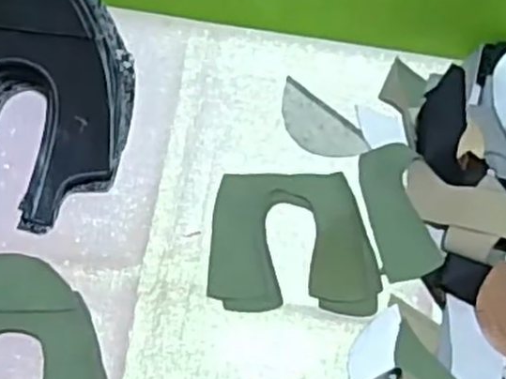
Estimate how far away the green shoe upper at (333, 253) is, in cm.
67.4
